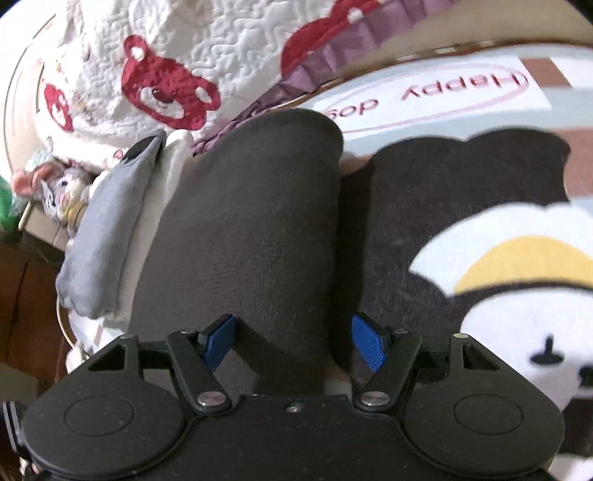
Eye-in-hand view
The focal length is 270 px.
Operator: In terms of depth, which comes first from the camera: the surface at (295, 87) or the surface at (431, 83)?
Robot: The surface at (431, 83)
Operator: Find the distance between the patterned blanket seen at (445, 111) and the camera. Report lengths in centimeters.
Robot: 21.0 centimeters
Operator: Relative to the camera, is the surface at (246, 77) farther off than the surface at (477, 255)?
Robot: Yes
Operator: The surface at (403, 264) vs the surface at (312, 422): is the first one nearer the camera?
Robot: No
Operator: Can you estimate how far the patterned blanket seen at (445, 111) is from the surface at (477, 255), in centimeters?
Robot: 15.3 centimeters
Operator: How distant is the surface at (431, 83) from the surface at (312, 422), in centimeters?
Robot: 32.8 centimeters
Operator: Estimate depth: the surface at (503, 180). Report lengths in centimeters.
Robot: 15.5 centimeters
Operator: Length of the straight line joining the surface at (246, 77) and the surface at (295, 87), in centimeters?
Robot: 8.0 centimeters
